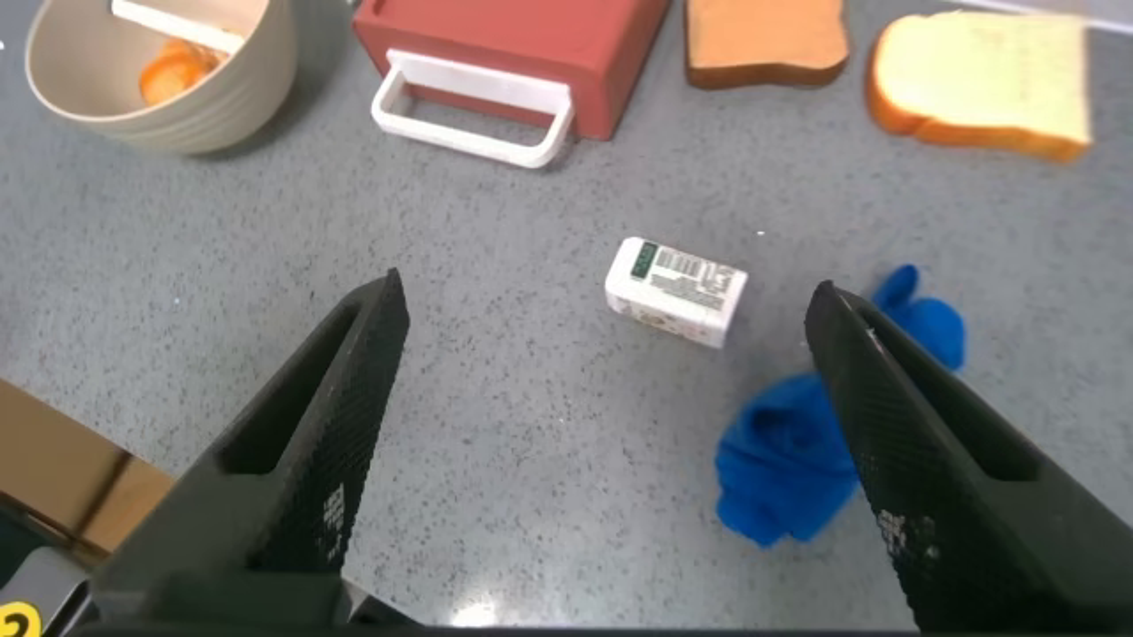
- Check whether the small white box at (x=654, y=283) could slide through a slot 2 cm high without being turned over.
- no
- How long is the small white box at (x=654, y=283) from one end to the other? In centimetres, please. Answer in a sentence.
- The physical length of the small white box at (x=654, y=283) comes to roughly 7.9 cm.
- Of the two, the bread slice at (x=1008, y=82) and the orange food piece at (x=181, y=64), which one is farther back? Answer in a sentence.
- In terms of distance to the camera, between the bread slice at (x=1008, y=82) and the orange food piece at (x=181, y=64) the larger belongs to the orange food piece.
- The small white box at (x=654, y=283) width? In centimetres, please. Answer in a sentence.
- The real width of the small white box at (x=654, y=283) is roughly 5.0 cm.
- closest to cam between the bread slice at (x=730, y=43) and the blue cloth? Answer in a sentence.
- Comparing how far the bread slice at (x=730, y=43) and the blue cloth are from the camera, the nearer is the blue cloth.
